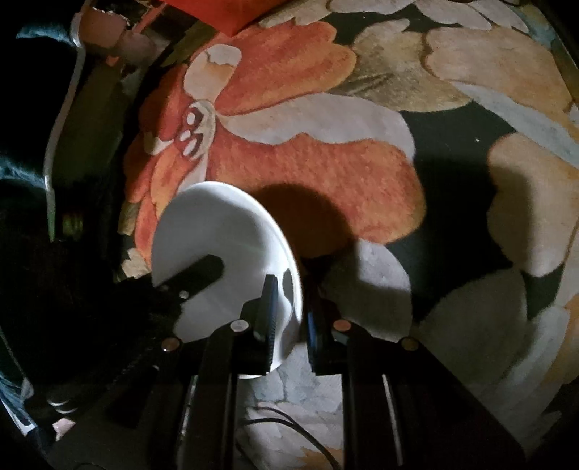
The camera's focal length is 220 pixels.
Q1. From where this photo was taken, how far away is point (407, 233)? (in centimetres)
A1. about 10.7 centimetres

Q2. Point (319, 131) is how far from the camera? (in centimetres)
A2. about 13.2 centimetres

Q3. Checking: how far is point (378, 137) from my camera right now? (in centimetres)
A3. about 11.4 centimetres

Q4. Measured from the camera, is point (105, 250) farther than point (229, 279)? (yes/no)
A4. yes

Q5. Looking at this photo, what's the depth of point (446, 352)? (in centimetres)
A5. about 9.0 centimetres

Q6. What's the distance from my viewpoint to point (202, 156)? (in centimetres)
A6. about 18.5 centimetres

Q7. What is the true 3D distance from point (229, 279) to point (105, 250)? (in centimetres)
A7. about 36.6 centimetres

